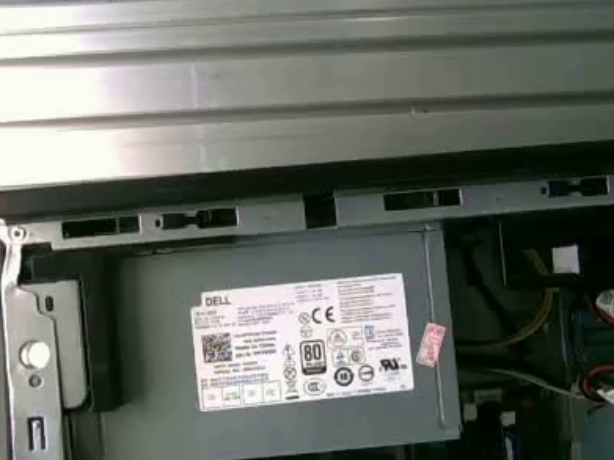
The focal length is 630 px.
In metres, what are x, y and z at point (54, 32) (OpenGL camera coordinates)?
(-0.158, 0.123, -0.395)

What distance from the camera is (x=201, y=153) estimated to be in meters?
0.389

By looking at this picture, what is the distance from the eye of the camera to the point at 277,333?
22.2 centimetres

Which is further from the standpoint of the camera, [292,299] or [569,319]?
[569,319]

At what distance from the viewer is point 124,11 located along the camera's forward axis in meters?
0.396

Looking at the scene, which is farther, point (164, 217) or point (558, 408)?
point (558, 408)

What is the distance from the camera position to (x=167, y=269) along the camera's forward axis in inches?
8.80

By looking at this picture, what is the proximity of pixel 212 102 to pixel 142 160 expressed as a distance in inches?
2.23

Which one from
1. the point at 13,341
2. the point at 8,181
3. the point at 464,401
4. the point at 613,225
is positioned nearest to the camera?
the point at 13,341

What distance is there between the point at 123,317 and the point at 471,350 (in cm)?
22.6

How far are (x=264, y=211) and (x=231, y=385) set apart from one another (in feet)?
0.208

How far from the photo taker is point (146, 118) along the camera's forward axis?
0.391m

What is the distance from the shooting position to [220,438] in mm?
218

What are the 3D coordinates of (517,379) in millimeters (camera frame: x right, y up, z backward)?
(124, -88, -362)

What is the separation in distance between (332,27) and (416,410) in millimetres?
261

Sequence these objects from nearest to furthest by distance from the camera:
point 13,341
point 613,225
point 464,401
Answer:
point 13,341, point 613,225, point 464,401

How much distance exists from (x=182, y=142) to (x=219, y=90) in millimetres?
39

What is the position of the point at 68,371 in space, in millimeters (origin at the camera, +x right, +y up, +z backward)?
(-81, -48, -207)

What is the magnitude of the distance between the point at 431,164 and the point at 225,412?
0.114 m

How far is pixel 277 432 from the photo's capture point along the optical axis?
0.720 ft

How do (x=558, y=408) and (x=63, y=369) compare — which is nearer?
(x=63, y=369)

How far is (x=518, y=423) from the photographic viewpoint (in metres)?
0.355

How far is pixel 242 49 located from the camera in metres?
0.395
